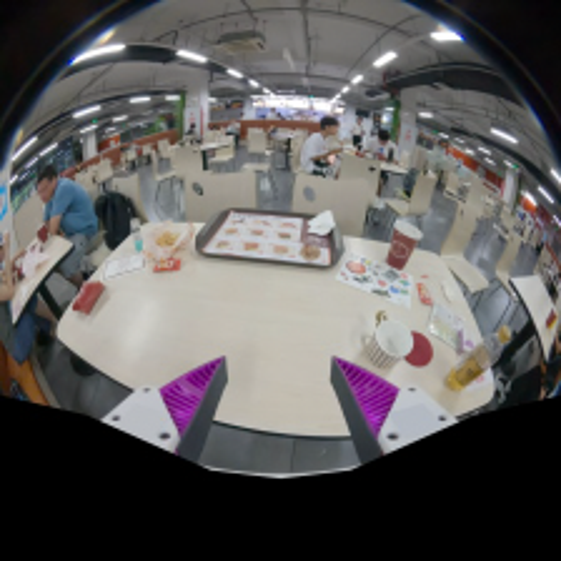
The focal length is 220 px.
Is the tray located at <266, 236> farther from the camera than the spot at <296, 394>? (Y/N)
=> Y.
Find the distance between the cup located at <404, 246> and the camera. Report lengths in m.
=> Close to 0.522 m.
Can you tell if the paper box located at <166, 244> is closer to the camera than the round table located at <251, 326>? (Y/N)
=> N.
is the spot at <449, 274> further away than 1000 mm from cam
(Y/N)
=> N.
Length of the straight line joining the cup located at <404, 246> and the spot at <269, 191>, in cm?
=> roughly 283.7 cm
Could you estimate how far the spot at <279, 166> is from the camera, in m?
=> Somewhere near 4.336 m.
